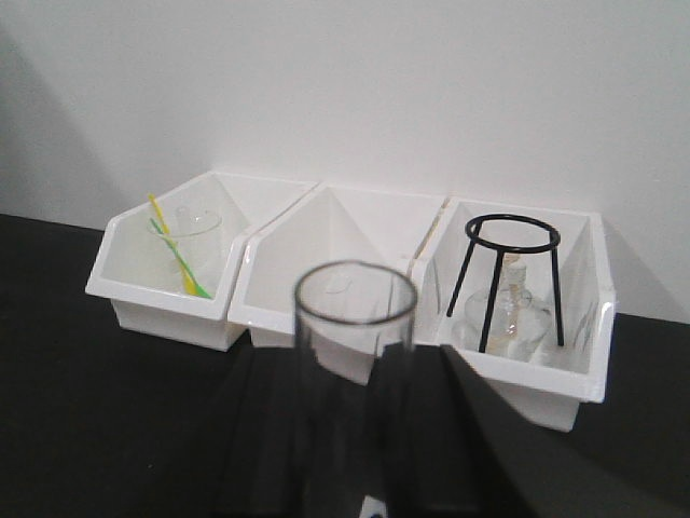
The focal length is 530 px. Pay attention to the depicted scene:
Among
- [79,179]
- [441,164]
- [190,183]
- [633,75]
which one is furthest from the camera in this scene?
[79,179]

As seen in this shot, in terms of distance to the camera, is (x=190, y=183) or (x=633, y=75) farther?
(x=190, y=183)

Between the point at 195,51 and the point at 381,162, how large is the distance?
0.26 meters

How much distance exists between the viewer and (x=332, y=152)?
0.64 metres

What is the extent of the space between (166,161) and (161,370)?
0.33 meters

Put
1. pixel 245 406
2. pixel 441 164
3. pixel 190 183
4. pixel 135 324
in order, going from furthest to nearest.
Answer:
pixel 190 183 → pixel 441 164 → pixel 135 324 → pixel 245 406

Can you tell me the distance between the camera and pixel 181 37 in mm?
643

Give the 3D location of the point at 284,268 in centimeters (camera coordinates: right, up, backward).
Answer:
(-6.2, -2.7, -54.7)

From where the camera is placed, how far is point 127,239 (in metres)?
0.55

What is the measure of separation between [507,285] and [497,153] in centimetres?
16.7

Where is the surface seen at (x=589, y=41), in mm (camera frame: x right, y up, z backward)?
(230, 188, -506)

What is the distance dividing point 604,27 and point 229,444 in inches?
21.23

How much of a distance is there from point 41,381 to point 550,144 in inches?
21.37

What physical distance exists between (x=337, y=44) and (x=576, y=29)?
0.783ft

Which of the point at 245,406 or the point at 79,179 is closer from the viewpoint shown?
the point at 245,406

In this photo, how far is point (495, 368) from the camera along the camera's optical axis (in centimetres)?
40.7

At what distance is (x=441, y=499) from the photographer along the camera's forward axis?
0.07 metres

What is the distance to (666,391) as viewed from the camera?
1.569 ft

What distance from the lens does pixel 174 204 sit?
2.006 feet

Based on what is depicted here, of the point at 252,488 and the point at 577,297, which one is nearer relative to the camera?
the point at 252,488

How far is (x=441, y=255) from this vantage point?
20.20 inches

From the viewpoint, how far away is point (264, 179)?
26.52 inches

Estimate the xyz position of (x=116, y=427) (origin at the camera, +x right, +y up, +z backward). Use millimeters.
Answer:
(-184, -151, -437)
